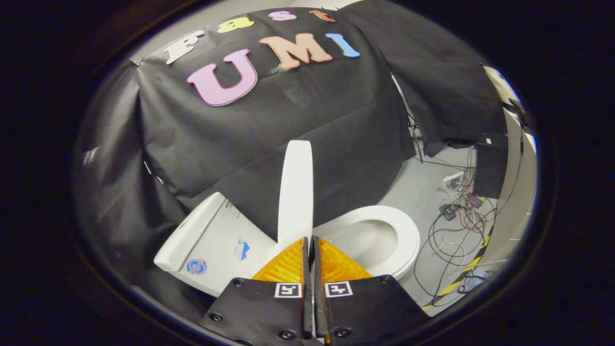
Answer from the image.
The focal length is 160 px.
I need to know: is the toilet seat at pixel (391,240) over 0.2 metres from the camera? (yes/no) Yes
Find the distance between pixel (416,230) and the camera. 31.8 centimetres
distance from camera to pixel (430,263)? 44.8 centimetres
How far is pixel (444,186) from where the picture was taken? 77.4 centimetres
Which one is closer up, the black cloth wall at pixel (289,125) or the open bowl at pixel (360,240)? The open bowl
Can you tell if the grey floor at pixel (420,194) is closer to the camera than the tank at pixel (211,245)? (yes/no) No
